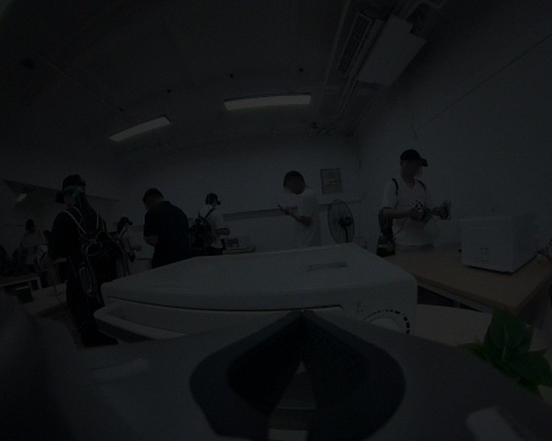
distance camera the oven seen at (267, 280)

0.19 meters

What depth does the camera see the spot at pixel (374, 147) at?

2.89 meters

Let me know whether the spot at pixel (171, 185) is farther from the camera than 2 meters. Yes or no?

yes

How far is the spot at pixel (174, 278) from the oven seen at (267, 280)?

0.16 meters

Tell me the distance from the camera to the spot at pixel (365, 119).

3.02 meters

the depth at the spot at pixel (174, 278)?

0.24 meters

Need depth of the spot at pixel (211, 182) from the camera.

3.84 meters

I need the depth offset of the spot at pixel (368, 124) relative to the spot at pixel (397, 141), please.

0.74 meters

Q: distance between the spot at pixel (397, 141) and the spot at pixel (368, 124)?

1.02 meters

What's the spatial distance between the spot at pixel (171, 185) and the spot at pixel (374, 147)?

4.48 meters

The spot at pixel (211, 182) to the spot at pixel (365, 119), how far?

3.58 meters

